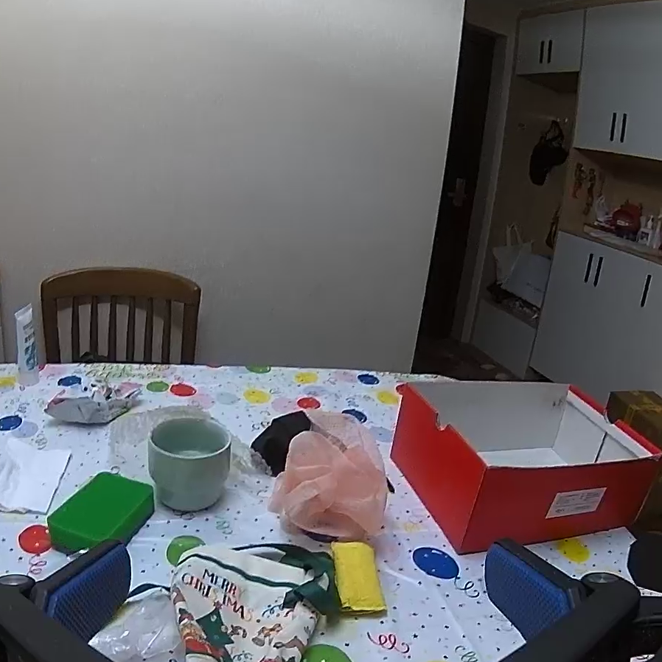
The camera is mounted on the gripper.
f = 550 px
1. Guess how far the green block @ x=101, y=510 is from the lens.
50.8 centimeters
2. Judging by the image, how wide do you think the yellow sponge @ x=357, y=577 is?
4.2 centimeters
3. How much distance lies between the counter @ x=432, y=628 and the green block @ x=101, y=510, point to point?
33.1 centimeters
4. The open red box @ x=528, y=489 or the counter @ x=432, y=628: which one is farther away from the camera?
the open red box
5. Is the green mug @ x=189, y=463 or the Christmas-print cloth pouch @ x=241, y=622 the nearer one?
the Christmas-print cloth pouch
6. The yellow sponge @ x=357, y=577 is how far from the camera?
48.7 centimeters
